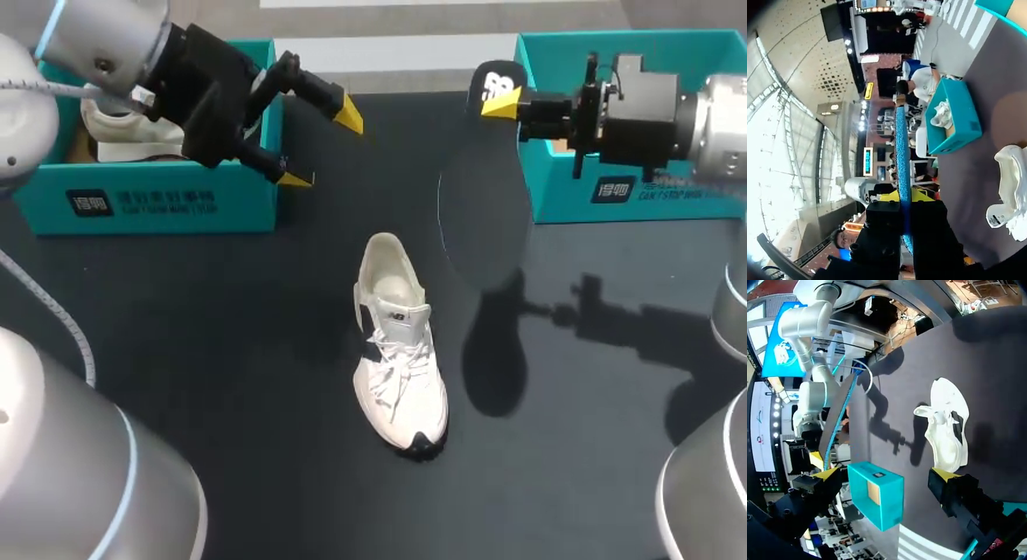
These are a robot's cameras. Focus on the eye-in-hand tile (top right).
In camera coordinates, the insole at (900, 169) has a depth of 0.09 m.
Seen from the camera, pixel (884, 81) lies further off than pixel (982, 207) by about 5.97 m.
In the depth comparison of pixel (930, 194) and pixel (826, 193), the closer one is pixel (930, 194).
